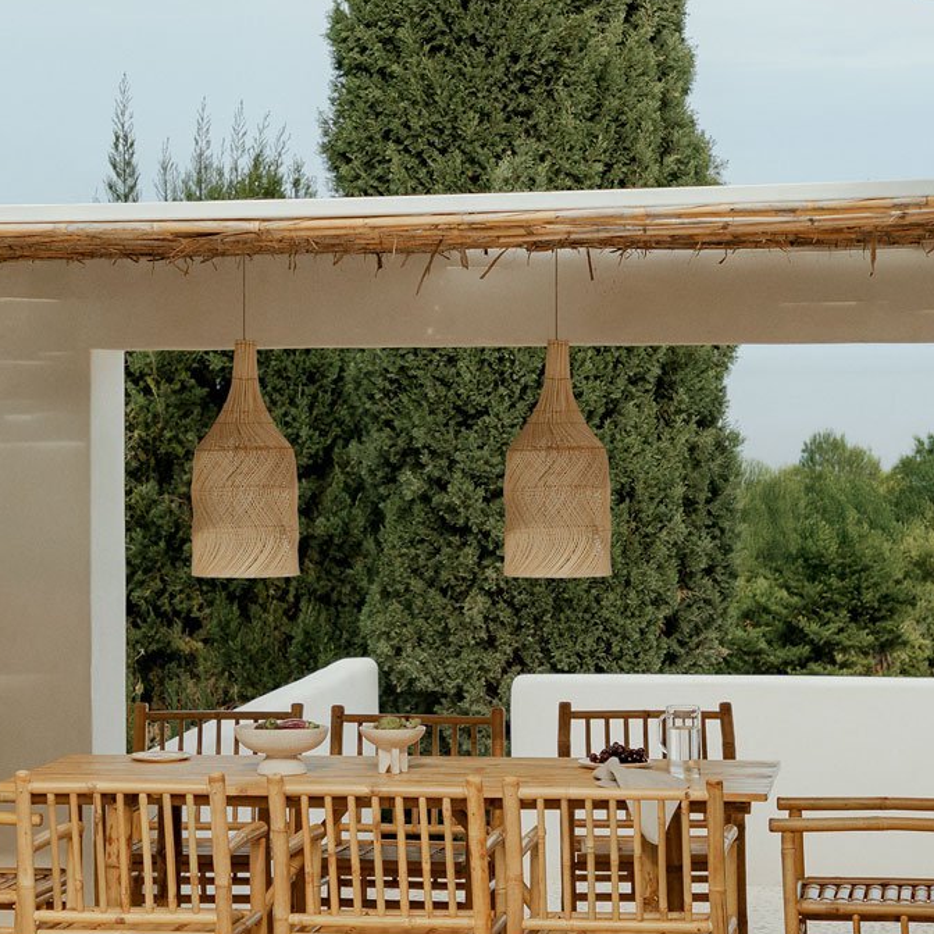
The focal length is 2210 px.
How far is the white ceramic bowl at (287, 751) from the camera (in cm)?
714.1
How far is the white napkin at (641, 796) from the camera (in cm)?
655.1
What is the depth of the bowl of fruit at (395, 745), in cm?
687.1
